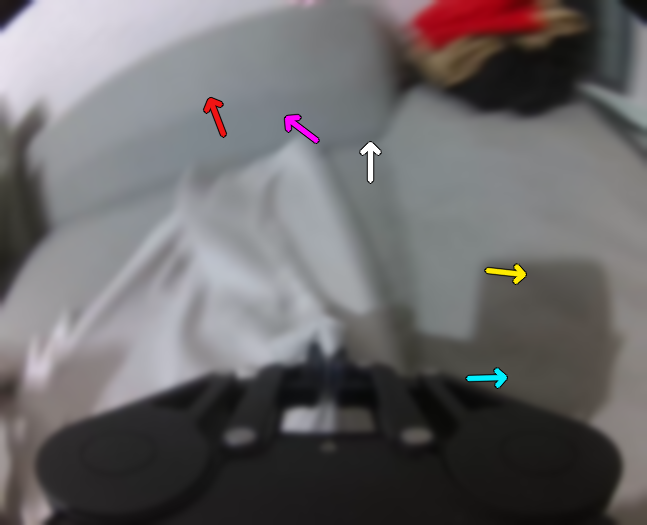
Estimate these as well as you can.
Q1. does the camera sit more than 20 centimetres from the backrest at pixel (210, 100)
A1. Yes

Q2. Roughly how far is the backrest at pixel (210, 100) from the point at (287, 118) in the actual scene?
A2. 12.0 centimetres

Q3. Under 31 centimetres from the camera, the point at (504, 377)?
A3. Yes

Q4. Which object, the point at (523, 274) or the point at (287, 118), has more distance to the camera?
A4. The point at (287, 118)

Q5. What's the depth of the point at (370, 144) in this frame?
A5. 45.3 centimetres

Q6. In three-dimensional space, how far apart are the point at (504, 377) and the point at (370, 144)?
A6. 40.7 centimetres

